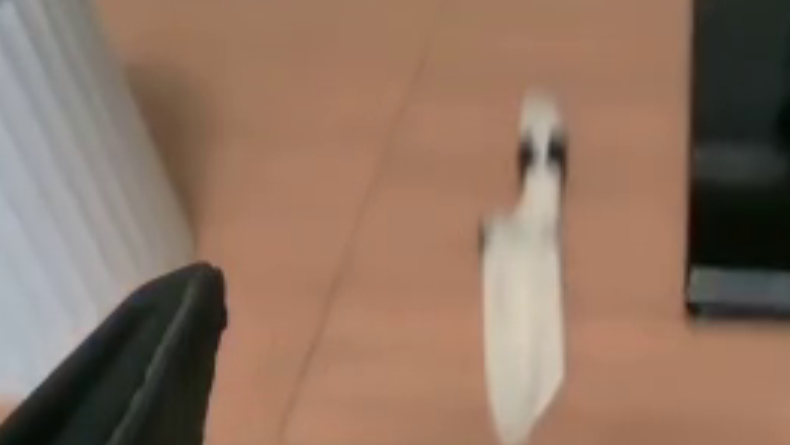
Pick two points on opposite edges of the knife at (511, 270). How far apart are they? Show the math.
Actual span ≈ 4.2 cm
Edges: (482, 270), (561, 270)
Span in the image = 561 - 482 = 79 px
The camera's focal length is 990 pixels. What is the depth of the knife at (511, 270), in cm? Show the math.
Depth = focal length × actual span / span in the image = 990 × 4.2 / 79 = 52.6 cm
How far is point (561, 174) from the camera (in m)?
0.584
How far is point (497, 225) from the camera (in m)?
0.554
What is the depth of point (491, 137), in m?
0.630
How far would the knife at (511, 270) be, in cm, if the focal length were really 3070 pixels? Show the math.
Depth = focal length × actual span / span in the image = 3070 × 4.2 / 79 = 163.2 cm
